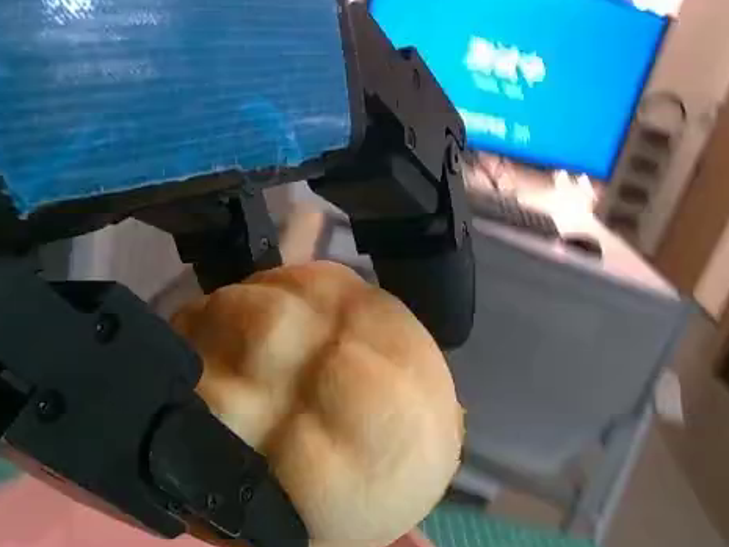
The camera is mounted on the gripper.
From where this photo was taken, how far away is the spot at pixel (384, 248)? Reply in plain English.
In camera coordinates, the spot at pixel (384, 248) has a depth of 6.2 inches.

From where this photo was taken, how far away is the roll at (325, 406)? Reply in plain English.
In camera coordinates, the roll at (325, 406) has a depth of 4.6 inches.

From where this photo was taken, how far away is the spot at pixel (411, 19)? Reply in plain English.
In camera coordinates, the spot at pixel (411, 19) has a depth of 41.6 inches.

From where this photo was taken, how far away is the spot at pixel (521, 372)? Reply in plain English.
In camera coordinates, the spot at pixel (521, 372) has a depth of 38.2 inches.

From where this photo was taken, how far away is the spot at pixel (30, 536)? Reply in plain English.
In camera coordinates, the spot at pixel (30, 536) has a depth of 8.9 inches.

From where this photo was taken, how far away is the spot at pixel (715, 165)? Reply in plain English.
In camera coordinates, the spot at pixel (715, 165) has a depth of 153.4 inches.

